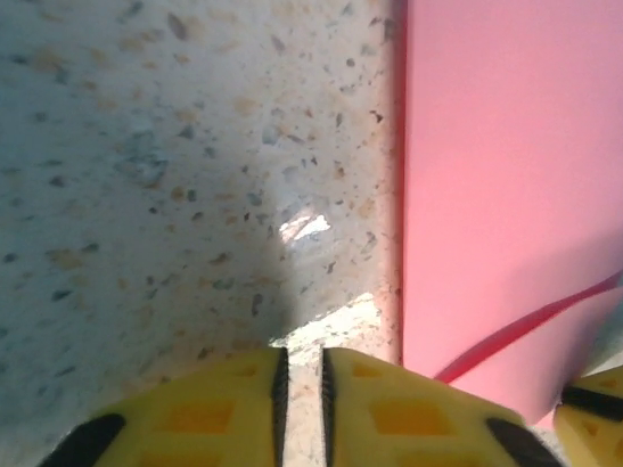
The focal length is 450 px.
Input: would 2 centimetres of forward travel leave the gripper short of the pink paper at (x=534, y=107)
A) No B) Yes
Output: B
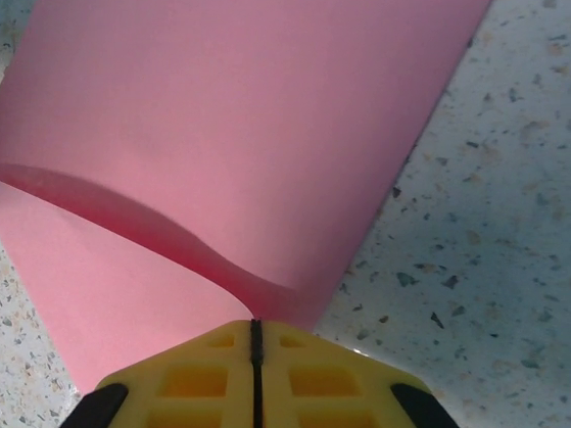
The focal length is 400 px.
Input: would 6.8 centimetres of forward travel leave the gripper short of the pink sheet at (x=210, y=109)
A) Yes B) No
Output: B
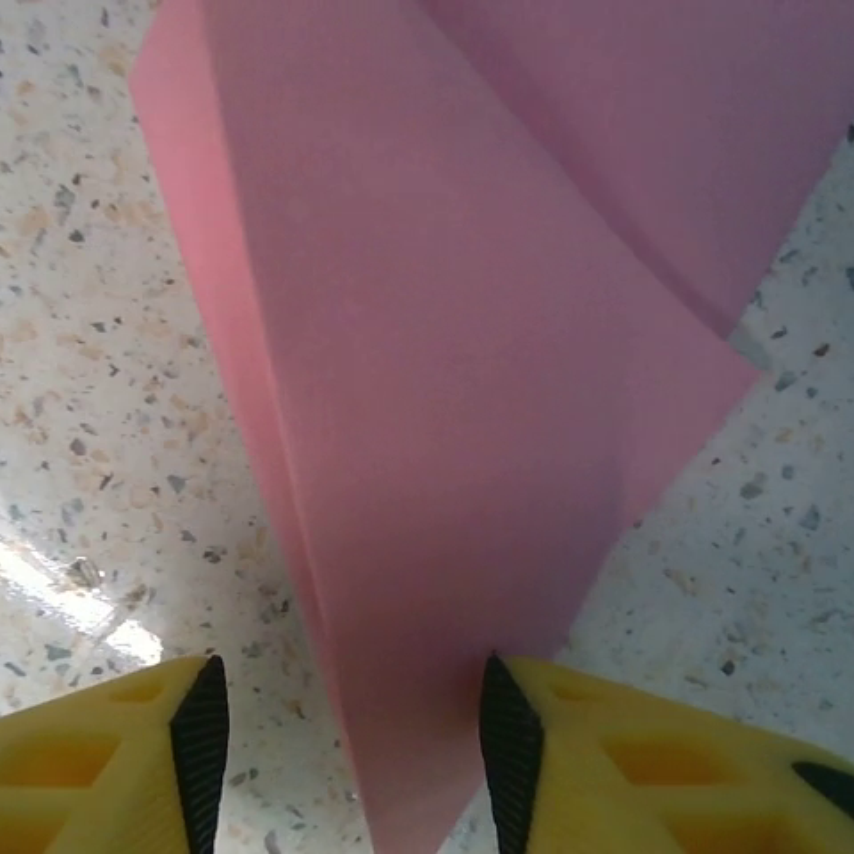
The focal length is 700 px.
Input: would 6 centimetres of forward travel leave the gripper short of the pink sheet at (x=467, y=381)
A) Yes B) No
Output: B
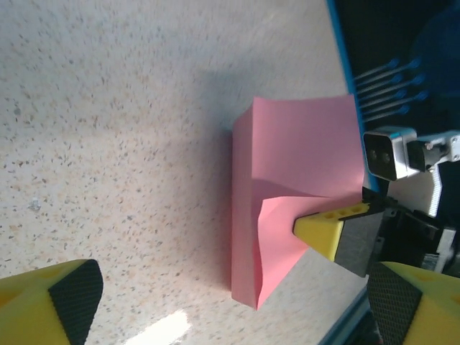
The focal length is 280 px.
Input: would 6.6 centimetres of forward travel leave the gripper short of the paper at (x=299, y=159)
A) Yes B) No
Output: A
